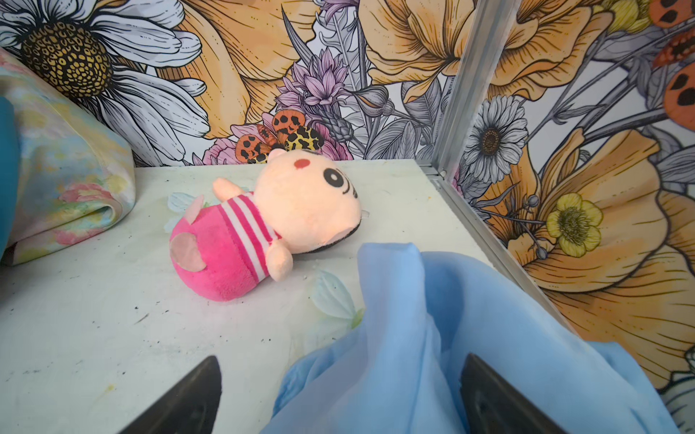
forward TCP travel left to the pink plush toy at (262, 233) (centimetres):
12.3
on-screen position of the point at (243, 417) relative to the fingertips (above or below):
below
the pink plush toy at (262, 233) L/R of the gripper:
left
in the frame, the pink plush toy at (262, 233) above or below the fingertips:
above
